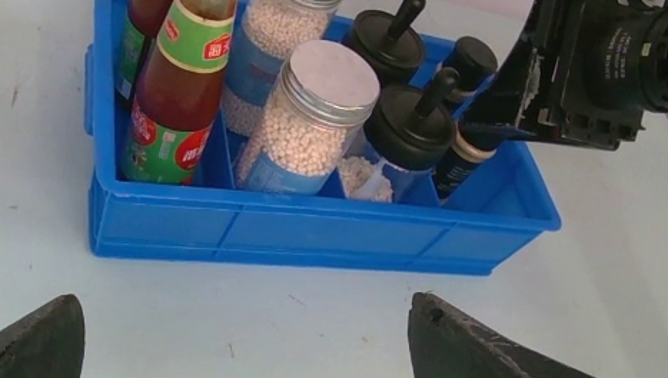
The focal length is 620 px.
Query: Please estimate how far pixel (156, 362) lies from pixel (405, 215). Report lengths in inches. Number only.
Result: 8
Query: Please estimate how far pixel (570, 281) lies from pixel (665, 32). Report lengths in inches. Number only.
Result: 11
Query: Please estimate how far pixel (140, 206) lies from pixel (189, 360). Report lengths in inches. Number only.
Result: 4
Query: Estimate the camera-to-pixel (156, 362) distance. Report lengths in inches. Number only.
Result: 15
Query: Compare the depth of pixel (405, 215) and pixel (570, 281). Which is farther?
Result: pixel (570, 281)
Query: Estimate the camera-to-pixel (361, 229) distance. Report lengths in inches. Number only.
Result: 17
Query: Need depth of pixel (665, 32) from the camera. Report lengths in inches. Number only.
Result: 14
